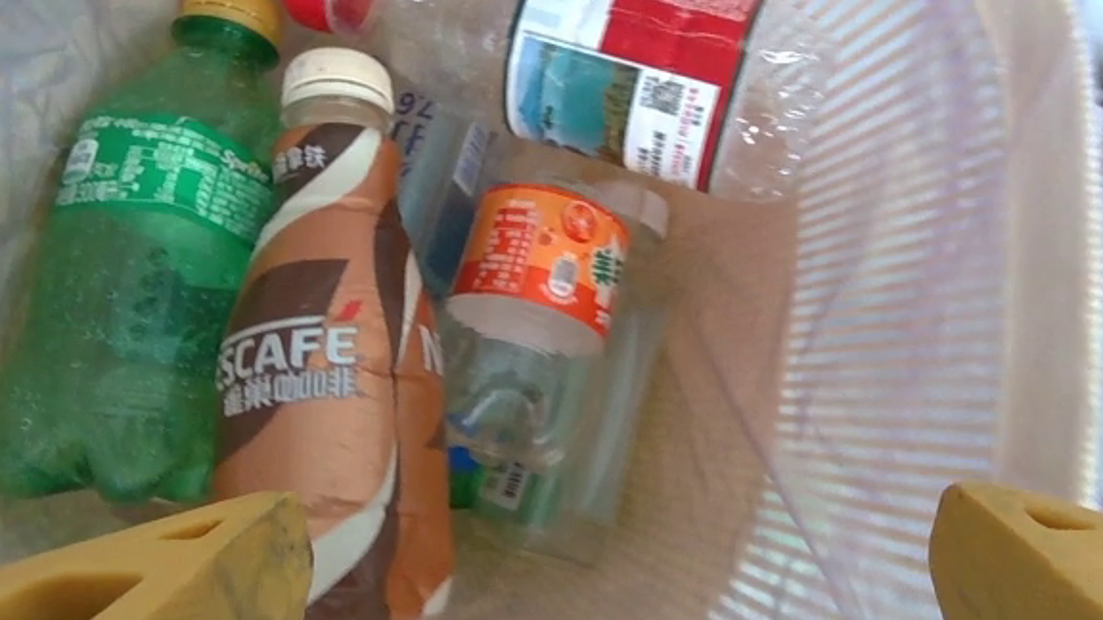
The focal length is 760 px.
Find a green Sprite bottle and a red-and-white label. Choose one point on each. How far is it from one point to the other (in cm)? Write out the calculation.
Green Sprite bottle: pixel (117, 320), depth: about 18.9 cm
Red-and-white label: pixel (627, 48), depth: about 20.7 cm
Difference in the image plane: about 14.8 cm
Depth difference = 20.7 - 18.9 = 1.8 cm
Total distance = sqrt(difference in the image plane^2 + depth difference^2) = sqrt(14.8^2 + 1.8^2) = 14.9 cm
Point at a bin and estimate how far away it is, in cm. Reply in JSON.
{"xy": [883, 339], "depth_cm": 20.5}
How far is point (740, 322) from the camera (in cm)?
27.3
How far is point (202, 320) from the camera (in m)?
0.200
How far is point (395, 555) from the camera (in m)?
0.175
